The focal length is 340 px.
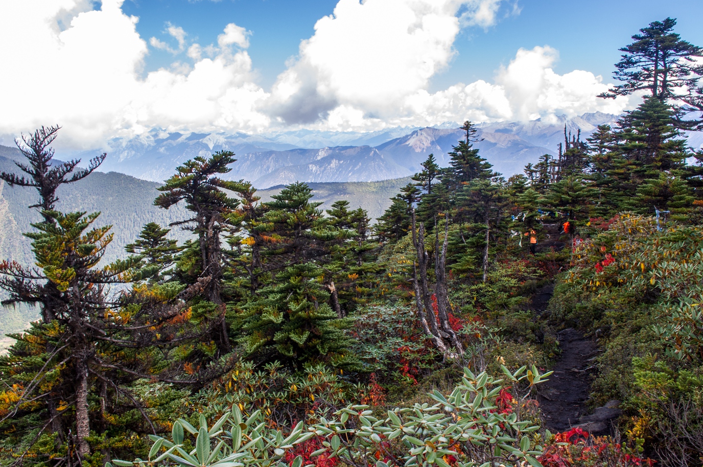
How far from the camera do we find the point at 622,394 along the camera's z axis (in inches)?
251

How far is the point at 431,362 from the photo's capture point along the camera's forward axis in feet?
37.6

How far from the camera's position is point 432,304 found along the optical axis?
15.5 meters

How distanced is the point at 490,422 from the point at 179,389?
993 centimetres

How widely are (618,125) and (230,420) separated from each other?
49438 millimetres

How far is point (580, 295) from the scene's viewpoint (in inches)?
513

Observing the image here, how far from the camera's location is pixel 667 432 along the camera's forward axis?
15.7ft

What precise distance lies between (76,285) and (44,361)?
153 cm

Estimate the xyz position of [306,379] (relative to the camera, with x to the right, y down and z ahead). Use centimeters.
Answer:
(-118, 389, 915)

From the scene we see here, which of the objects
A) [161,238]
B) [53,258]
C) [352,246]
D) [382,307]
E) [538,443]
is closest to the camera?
[538,443]

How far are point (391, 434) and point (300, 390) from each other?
7956 mm

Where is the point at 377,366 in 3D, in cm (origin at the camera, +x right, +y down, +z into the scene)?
(84, 430, 1116)

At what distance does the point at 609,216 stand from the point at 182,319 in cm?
2177

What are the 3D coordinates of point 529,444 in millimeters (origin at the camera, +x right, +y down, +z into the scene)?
(1241, 1471, 2408)

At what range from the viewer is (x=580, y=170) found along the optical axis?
33.9m

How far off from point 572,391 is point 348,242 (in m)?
17.0

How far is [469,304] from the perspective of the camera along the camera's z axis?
17.4m

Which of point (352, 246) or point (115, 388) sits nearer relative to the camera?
point (115, 388)

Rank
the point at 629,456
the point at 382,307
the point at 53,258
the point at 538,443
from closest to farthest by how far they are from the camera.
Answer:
the point at 538,443, the point at 629,456, the point at 53,258, the point at 382,307

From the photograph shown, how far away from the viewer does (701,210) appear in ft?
39.3

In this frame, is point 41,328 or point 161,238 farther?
point 161,238

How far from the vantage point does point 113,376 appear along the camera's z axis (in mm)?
8301

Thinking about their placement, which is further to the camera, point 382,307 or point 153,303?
point 382,307
